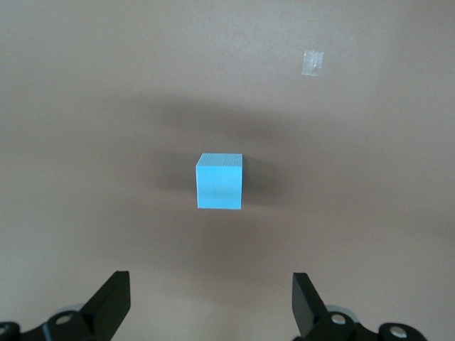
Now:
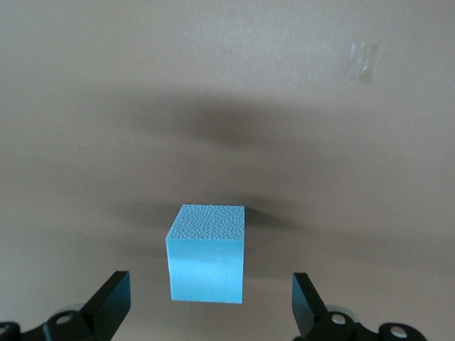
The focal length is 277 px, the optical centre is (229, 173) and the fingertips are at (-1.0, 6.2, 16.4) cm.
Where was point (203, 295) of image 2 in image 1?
[217, 203]
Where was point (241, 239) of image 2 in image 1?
[240, 166]
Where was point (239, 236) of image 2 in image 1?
[239, 165]
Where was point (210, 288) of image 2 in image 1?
[221, 197]
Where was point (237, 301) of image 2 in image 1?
[238, 207]
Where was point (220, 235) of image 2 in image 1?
[228, 165]
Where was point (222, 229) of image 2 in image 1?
[229, 162]
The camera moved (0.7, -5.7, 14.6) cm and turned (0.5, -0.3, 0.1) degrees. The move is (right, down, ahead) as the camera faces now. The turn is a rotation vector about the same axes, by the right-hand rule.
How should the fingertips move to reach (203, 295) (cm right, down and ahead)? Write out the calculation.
Same point in image 1: (217, 203)
Lens distortion: small
Without the rotation = (217, 203) rotated by (-0.5, 0.3, -0.1) degrees = (218, 205)
Parallax in y = 205 - 295 = -90 px
Pixels from centre = 205 - 173 = 32 px
Depth = (focal length * move down - pixels from centre * move ahead) / parallax = (277 * (-5.7) - 32 * 14.6) / (-90) = (-1578.9 - 467.2) / (-90) = -2046.1 / (-90) = 22.7 cm
Right of the camera ≈ -2.2 cm
Down from the camera ≈ 10.2 cm
Offset = (right, down, depth) - fingertips = (-2.2, 10.2, 22.7) - (-1.0, 6.2, 16.4) = (-1.2, 4.0, 6.3) cm
Would the fingertips close on that exact spot? no
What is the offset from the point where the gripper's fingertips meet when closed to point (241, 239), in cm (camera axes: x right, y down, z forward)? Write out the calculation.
Same point in image 1: (240, 166)
Lens distortion: small
Without the rotation = (240, 166) rotated by (-0.5, 0.3, -0.1) degrees = (241, 168)
Parallax in y = 168 - 239 = -71 px
Pixels from centre = 168 - 173 = -5 px
Depth = (focal length * move down - pixels from centre * move ahead) / parallax = (277 * (-5.7) - (-5) * 14.6) / (-71) = (-1578.9 - (-73)) / (-71) = -1505.9 / (-71) = 21.2 cm
Right of the camera = (x - centre x) * depth / focal length = (241 - 229) * 21.2 / 277 = 0.9 cm
Down from the camera = (y - centre y) * depth / focal length = (239 - 173) * 21.2 / 277 = 5.1 cm
Offset = (right, down, depth) - fingertips = (0.9, 5.1, 21.2) - (-1.0, 6.2, 16.4) = (1.9, -1.1, 4.8) cm
Would the fingertips close on that exact spot? no
